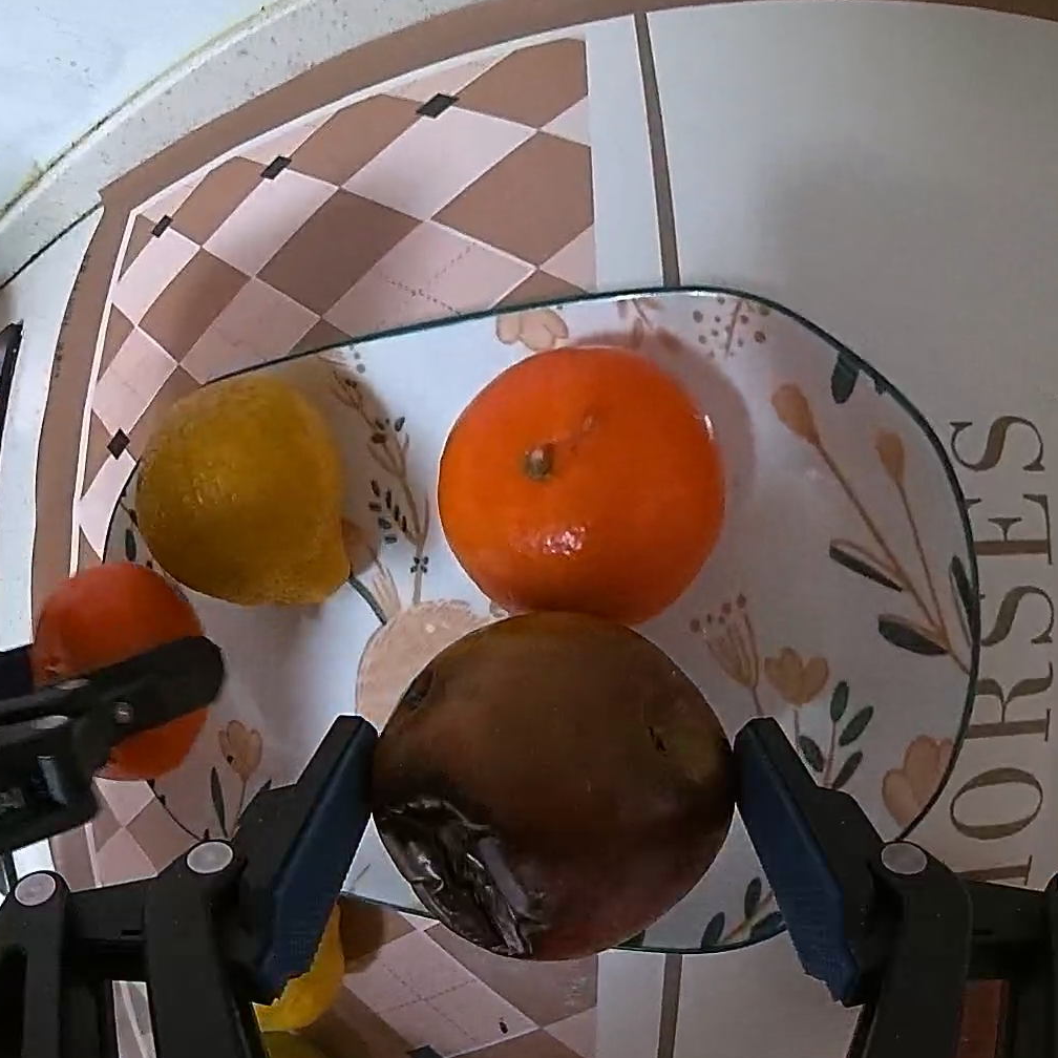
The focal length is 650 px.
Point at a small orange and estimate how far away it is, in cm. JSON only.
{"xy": [578, 488], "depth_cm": 11.8}
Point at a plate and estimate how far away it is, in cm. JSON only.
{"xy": [829, 611], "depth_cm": 14.2}
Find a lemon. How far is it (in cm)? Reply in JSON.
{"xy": [240, 474], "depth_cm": 13.8}
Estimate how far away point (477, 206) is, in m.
0.193
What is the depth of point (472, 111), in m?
0.198
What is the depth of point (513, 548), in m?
0.124
